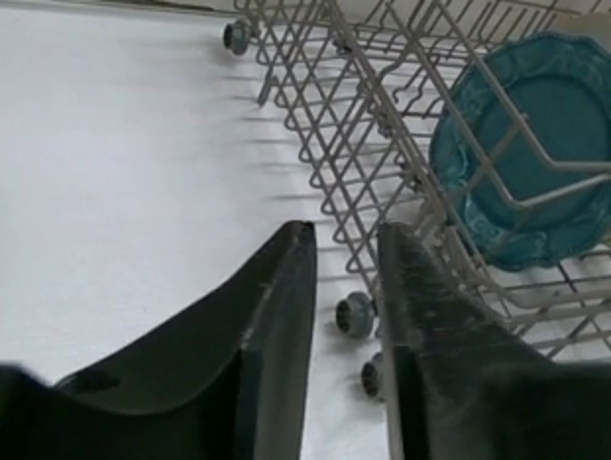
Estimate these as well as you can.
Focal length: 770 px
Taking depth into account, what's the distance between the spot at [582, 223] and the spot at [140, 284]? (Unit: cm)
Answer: 32.6 centimeters.
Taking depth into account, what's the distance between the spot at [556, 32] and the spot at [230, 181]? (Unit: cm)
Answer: 30.0 centimeters.
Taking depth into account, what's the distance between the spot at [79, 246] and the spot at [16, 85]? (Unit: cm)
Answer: 16.9 centimeters.
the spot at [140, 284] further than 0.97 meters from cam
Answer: No.
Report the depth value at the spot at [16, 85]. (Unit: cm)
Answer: 63.4 centimeters.
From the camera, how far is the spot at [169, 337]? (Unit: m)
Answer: 0.092 meters.
